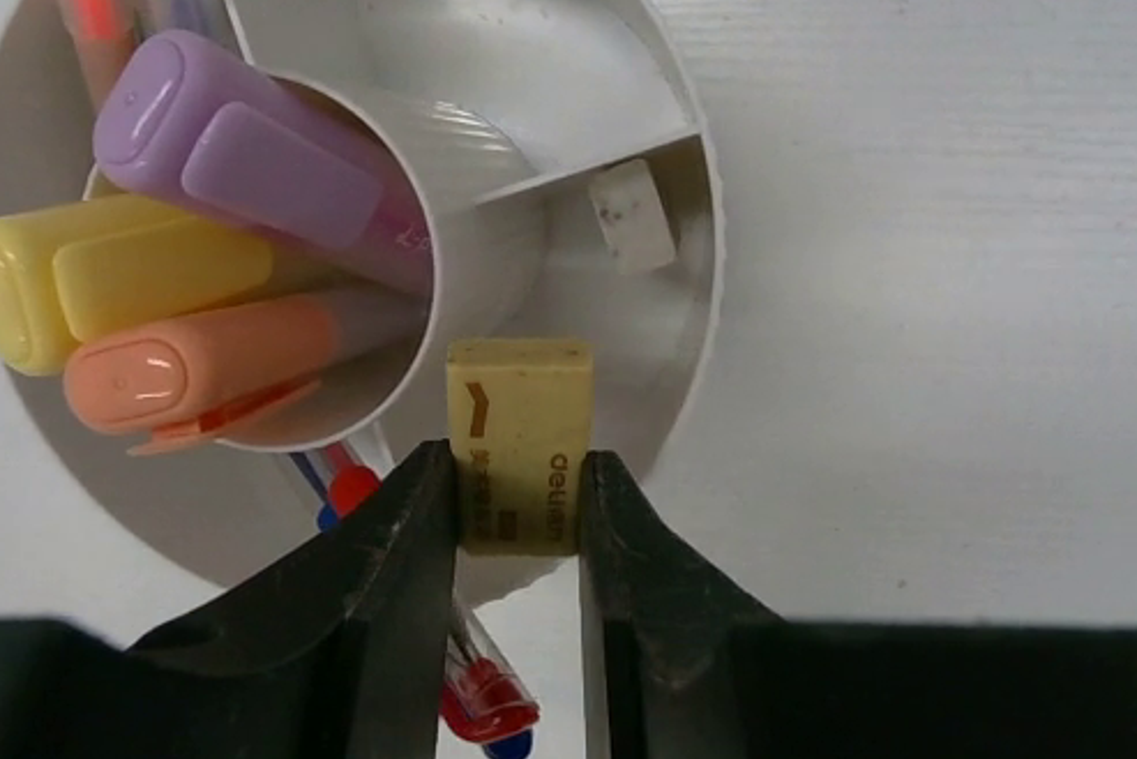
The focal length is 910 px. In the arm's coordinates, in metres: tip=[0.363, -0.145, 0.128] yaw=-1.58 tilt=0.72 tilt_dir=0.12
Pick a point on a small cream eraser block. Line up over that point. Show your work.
Small cream eraser block: at (515, 423)
Going straight down, the gripper lands at: (515, 465)
Gap right in the picture ≈ 0.003 m
Gap up in the picture ≈ 0.010 m
Picture right, in the arm's axes = (cos(yaw), sin(yaw)) = (cos(-1.58), sin(-1.58)) = (-0.009, -1.000)
Picture up, in the arm's axes = (-sin(yaw), cos(yaw)) = (1.000, -0.009)
Move = gap right × picture right + gap up × picture up = 0.003 × (-0.009, -1.000) + 0.010 × (1.000, -0.009) = (0.010, -0.003) m
Target = tip + move = (0.363, -0.145) + (0.010, -0.003) = (0.373, -0.148) m
Length of the move = √(0.010² + (-0.003)²) = 0.010 m
Lined up before moving (within 0.02 m)? 0.010 < 0.02, so yes
